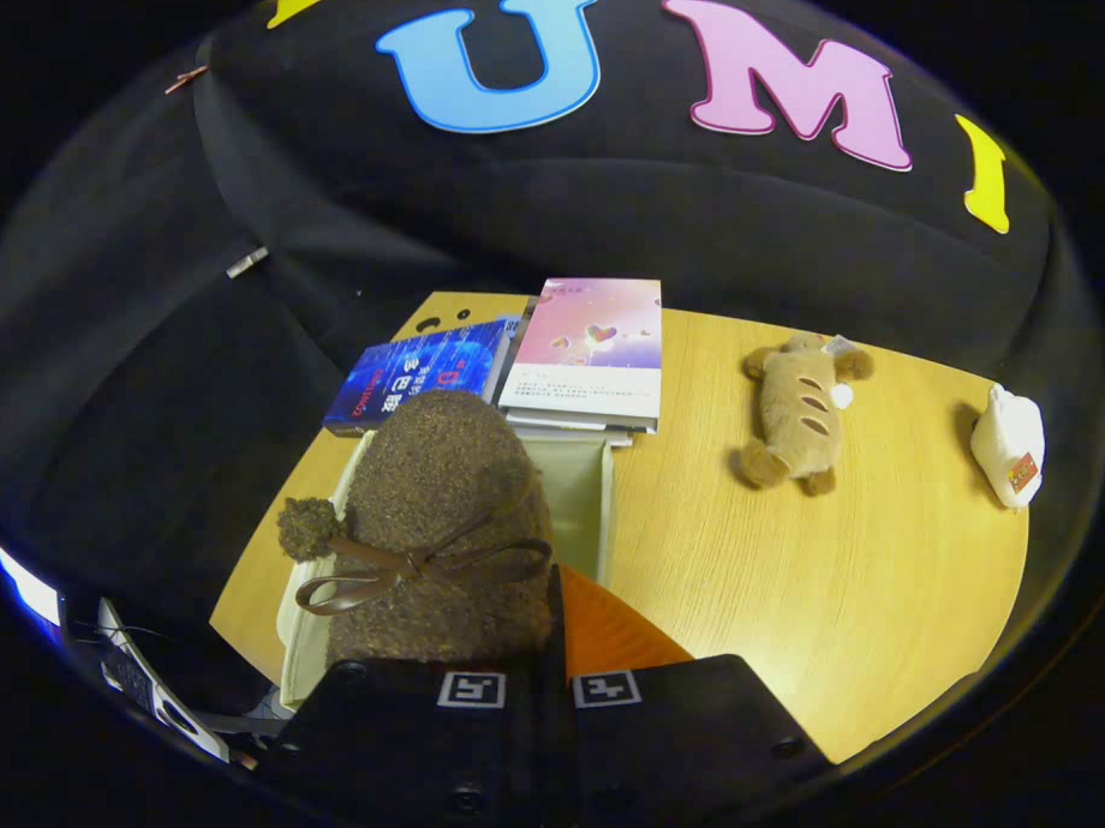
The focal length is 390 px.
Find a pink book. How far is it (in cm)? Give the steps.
Location: (585, 373)
Edge pixels: (519, 350), (660, 356)
Apparent size = √((660 - 519)² + (356 - 350)²) = 141 px
Physical size ≈ 15.6 cm
Distance from the camera = focal length × physical size / apparent size = 390 × 15.6 / 141 = 43.1 cm
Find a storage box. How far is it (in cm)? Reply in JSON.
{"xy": [574, 463], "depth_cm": 28.1}
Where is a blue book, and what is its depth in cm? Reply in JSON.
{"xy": [447, 358], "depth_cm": 50.7}
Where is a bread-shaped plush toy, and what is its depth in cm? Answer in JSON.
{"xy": [799, 370], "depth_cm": 37.9}
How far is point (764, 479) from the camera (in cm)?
34.2
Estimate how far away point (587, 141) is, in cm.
42.6
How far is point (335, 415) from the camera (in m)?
0.51
